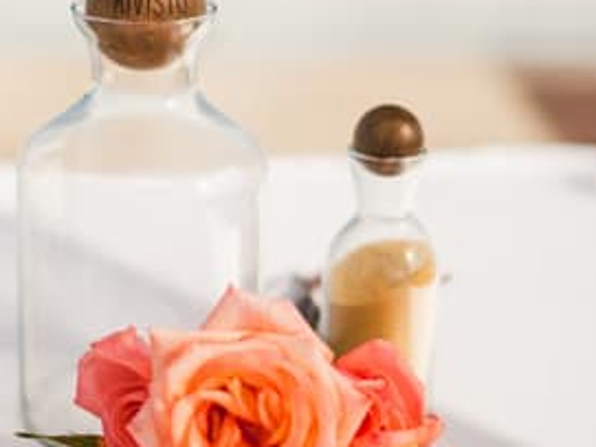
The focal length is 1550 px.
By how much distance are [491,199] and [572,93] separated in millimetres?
2181

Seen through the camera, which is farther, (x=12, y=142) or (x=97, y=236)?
(x=12, y=142)

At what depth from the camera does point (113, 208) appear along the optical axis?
3.35 ft

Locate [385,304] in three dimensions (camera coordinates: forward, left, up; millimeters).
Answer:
(830, -46, -43)

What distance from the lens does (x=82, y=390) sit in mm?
717

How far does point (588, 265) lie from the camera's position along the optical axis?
1.09 metres

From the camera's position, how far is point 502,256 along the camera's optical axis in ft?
3.63

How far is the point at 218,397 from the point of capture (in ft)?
2.20

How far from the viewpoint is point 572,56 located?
11.9ft

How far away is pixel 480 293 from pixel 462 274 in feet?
0.11

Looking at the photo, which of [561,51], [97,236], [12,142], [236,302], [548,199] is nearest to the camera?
[236,302]

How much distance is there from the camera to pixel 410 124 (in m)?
0.80

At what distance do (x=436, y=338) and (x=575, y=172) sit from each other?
1.20ft

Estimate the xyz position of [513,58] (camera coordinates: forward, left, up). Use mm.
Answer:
(3594, -492, 379)

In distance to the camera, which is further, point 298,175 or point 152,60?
point 298,175

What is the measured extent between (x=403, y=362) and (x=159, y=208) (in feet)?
1.11

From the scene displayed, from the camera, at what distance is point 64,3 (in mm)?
3725

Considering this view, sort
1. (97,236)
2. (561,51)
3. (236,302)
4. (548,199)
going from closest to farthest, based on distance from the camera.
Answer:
1. (236,302)
2. (97,236)
3. (548,199)
4. (561,51)

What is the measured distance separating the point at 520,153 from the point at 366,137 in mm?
523

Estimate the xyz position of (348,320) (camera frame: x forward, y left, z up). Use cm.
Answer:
(84, -3, -5)

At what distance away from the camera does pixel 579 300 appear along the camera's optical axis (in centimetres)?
104

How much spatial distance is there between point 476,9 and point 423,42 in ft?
0.54

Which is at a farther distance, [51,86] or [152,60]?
[51,86]
